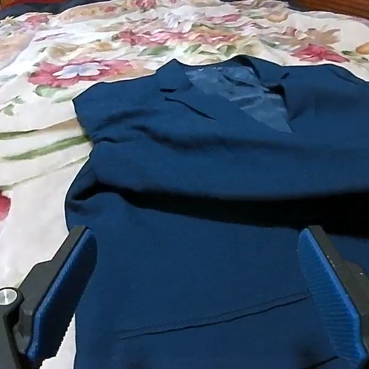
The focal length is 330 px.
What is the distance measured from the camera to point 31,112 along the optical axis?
1.327ft

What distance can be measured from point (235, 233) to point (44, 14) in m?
1.33

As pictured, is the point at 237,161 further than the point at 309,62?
No

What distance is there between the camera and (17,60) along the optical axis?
69.3 cm

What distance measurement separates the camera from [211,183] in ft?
0.78

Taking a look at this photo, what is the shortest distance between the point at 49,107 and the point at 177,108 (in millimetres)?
181

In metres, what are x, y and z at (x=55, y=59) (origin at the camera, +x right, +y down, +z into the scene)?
(-0.271, -0.252, 0.610)

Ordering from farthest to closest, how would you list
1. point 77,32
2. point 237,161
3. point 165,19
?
point 165,19 → point 77,32 → point 237,161

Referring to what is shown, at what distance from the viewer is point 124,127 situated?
0.31 metres

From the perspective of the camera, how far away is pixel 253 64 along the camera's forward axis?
0.48 meters

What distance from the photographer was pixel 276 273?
18.6cm

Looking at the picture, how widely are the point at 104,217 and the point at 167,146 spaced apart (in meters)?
0.09

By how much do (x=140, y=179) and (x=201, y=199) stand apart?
0.05 m

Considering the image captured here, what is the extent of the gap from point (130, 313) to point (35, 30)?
116.4 centimetres

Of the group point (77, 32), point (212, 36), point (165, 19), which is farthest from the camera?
point (165, 19)

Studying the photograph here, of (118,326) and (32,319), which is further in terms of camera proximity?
(118,326)

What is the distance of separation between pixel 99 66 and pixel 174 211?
1.415 ft

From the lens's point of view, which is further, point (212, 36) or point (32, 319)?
point (212, 36)

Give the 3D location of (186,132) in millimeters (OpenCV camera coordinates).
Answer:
(2, -45, 282)

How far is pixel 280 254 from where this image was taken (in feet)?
0.65

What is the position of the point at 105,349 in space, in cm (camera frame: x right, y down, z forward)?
(-3.9, 8.4, 14.8)

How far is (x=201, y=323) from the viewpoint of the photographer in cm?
16.1

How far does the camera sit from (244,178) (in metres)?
0.24
